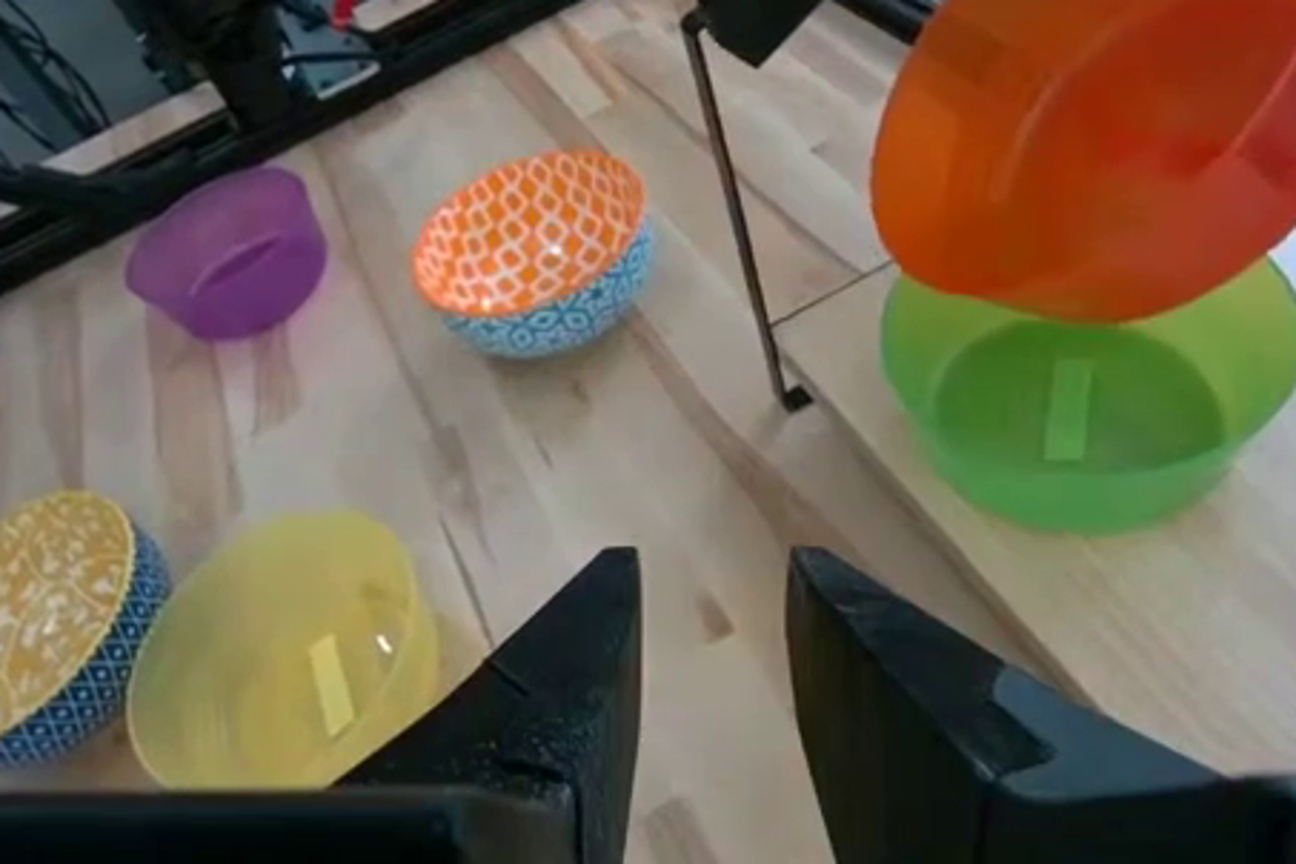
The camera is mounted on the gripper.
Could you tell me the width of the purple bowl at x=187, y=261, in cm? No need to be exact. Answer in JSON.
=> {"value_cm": 11}
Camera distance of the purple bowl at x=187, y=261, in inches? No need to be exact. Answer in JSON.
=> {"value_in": 23}
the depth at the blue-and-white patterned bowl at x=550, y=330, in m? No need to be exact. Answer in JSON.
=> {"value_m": 0.42}
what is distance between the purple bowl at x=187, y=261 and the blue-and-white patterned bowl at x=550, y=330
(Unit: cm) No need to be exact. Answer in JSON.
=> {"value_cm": 30}
